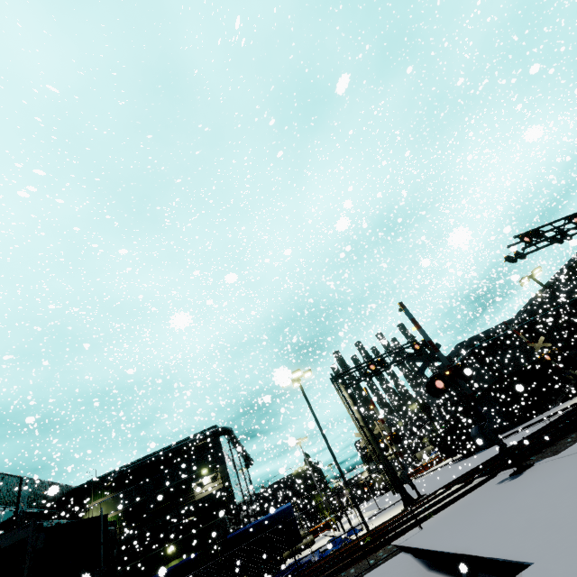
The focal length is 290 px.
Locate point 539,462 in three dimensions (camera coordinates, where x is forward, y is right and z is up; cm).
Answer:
(928, 808, -561)

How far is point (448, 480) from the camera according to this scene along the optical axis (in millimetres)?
23062

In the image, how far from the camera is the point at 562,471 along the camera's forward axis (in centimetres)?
719

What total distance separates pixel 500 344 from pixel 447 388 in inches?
1415

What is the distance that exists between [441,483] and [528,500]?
21.6 m

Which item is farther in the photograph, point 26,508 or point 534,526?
point 26,508

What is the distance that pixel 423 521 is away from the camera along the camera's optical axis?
413 inches

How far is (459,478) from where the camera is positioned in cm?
1673

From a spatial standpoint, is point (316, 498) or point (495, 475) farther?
point (316, 498)

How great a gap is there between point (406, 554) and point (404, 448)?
82948mm

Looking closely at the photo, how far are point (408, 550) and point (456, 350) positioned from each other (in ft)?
118

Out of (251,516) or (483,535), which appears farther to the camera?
(251,516)

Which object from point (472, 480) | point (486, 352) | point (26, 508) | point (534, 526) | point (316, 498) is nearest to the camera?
point (534, 526)

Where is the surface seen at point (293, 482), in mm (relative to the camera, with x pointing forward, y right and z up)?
(67312, 1157, -45331)

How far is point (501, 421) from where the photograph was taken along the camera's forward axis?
37.5 metres

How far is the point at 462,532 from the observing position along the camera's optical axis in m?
6.83

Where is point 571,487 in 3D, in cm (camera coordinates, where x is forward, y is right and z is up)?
(579, 567, -399)

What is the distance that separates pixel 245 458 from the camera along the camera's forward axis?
4631 centimetres

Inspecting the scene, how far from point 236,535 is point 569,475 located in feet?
55.6

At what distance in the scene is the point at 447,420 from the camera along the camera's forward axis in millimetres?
47594

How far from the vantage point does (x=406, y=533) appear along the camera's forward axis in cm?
1029

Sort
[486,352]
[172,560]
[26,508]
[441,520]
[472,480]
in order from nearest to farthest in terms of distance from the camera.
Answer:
[441,520] → [472,480] → [172,560] → [26,508] → [486,352]

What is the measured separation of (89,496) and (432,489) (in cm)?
3511
